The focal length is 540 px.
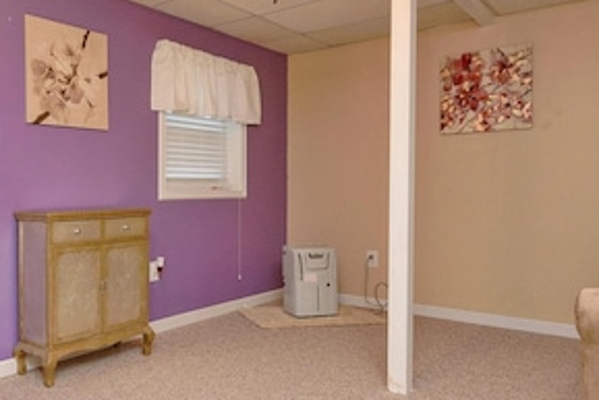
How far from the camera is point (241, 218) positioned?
477 cm

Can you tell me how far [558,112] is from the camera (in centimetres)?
437

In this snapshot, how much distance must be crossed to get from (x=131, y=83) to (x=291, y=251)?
1823 mm

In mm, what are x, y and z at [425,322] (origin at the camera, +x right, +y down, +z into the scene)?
(906, 953, 4549)

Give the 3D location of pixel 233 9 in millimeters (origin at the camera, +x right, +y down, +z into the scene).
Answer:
(-510, -1370, 3927)

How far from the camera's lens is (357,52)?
5.05 m

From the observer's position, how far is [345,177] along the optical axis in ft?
16.8

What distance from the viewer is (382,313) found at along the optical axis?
4693 mm

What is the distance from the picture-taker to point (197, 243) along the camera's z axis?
425 centimetres

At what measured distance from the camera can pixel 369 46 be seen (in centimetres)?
500

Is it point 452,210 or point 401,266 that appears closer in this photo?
point 401,266

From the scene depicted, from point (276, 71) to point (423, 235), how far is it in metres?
1.98

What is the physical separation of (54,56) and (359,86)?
2.78 m

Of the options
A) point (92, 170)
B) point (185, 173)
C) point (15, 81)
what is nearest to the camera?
point (15, 81)

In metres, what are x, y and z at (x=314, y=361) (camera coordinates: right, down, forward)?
(0.05, 0.98, 3.37)

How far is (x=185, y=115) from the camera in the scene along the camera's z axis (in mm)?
4177

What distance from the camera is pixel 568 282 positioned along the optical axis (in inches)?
171

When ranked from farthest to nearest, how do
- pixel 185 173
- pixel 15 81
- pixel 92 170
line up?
pixel 185 173
pixel 92 170
pixel 15 81

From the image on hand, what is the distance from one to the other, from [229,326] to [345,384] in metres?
1.35

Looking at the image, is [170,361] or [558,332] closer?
[170,361]

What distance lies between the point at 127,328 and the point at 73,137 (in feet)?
4.06

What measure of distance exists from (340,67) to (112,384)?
3.48m

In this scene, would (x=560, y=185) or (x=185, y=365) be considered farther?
(x=560, y=185)
